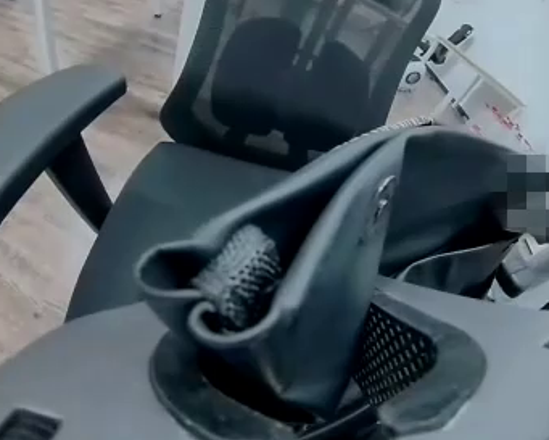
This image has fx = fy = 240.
closer one? the spot at pixel (229, 44) / the spot at pixel (345, 124) -> the spot at pixel (229, 44)
Please determine how far apart the spot at pixel (303, 123) and the spot at pixel (229, 44) are. -> ~22.3 cm
What's the straight distance from the spot at pixel (509, 15) over to the spot at pixel (374, 94)? -> ~406.7 cm
Is the spot at pixel (374, 94) or is the spot at pixel (250, 16) the farther one from the camera? -> the spot at pixel (374, 94)
The spot at pixel (342, 76) and the spot at pixel (509, 15): which is further from the camera? -> the spot at pixel (509, 15)
Next, the distance between the spot at pixel (250, 16) and the spot at pixel (342, 76). -> ~22.6 cm
Quick one: depth of the spot at pixel (303, 123)? -> ~48.7 cm
